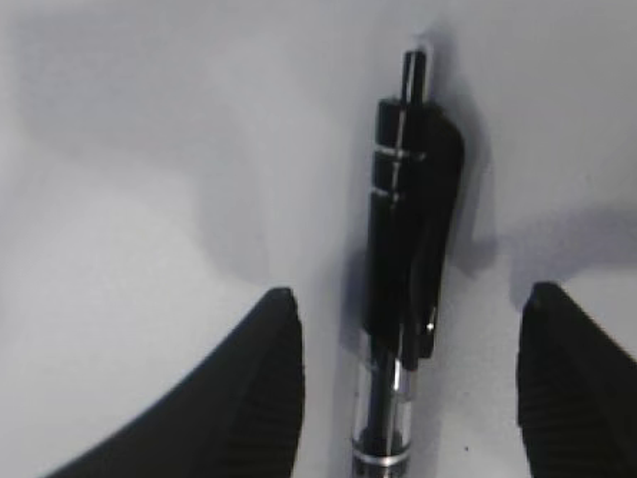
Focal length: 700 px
[request] How far should you strafe to line up with the pen at [418, 156]?
[reply] 0.2 cm right
[request] How far should the end effector advance along its axis to be level with the pen at [418, 156]?
[reply] 0.7 cm
